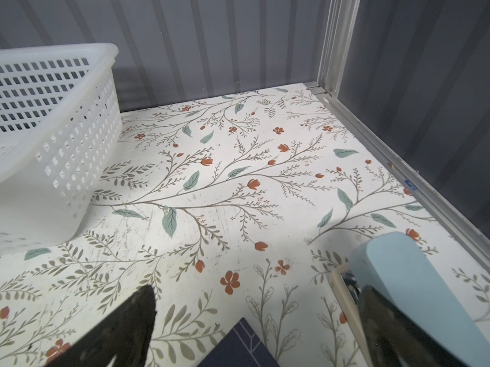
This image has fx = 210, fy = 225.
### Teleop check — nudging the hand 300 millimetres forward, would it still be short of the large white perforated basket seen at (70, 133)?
no

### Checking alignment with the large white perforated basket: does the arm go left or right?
left

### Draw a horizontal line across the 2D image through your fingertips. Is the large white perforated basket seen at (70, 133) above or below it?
above

